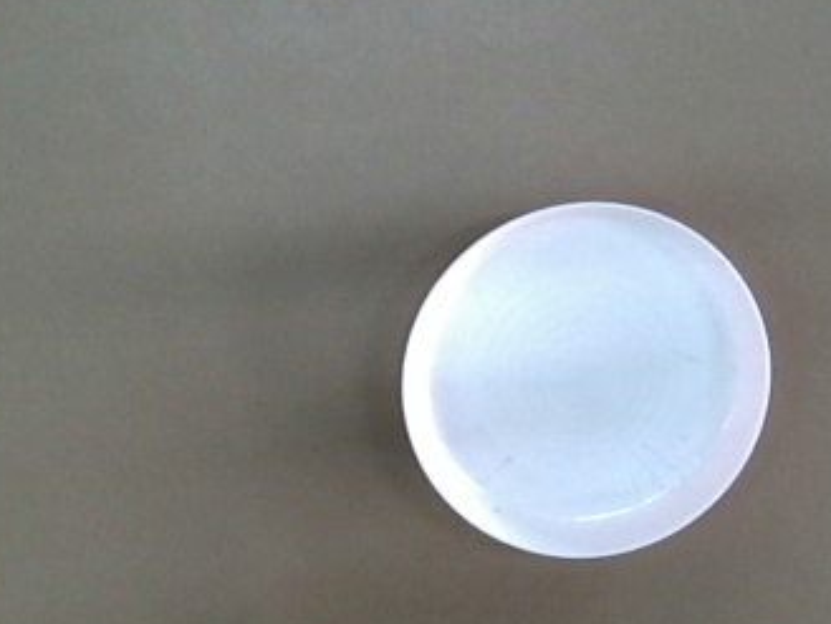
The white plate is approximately 18.2 centimetres in width.
